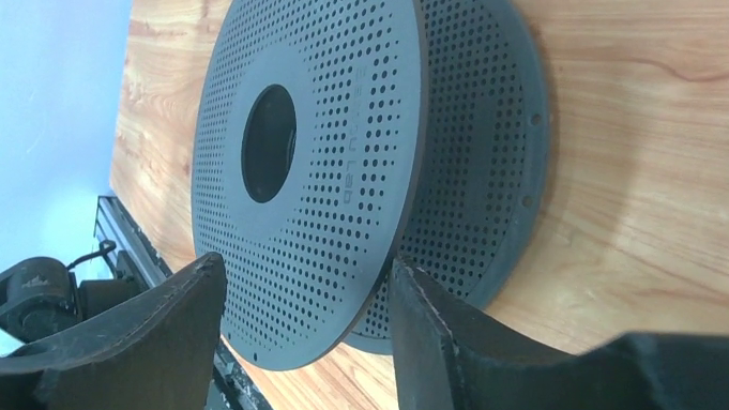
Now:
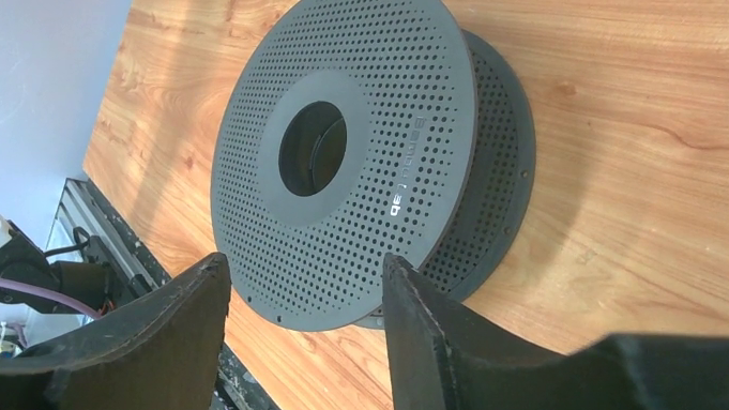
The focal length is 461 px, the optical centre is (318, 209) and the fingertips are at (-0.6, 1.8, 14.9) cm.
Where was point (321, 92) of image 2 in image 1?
[272, 73]
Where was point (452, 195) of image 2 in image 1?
[404, 173]
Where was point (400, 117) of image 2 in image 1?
[340, 87]
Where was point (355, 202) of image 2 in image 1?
[308, 197]
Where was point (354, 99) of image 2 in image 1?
[298, 75]
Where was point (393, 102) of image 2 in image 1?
[333, 71]
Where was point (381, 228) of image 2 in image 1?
[337, 223]
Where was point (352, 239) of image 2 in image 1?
[310, 244]
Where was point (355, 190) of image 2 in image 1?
[308, 183]
